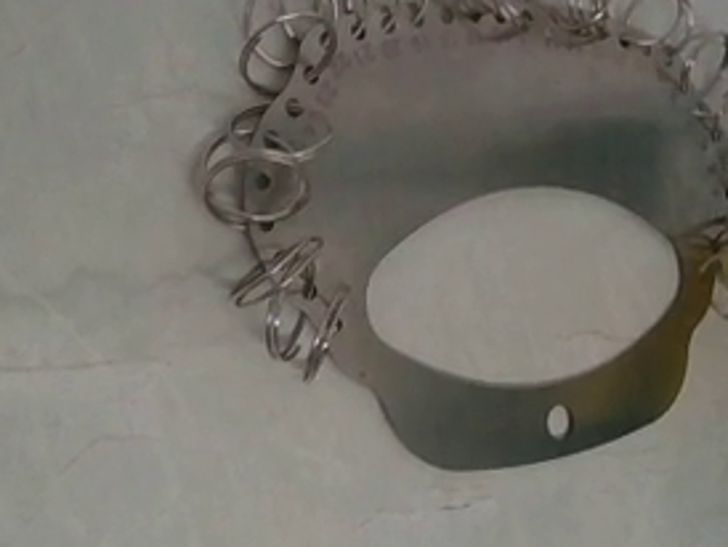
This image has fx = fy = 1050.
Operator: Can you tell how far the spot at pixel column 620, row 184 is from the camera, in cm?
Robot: Its depth is about 29.9 cm.
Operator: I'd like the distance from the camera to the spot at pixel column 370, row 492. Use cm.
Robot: About 23.9 cm.
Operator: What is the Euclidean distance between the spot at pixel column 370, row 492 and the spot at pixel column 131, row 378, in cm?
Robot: Close to 6.4 cm.
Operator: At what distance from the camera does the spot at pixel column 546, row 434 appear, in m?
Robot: It's roughly 0.273 m from the lens.
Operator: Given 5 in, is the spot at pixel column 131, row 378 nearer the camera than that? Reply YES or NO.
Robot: NO
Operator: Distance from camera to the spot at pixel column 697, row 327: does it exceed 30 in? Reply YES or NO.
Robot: NO
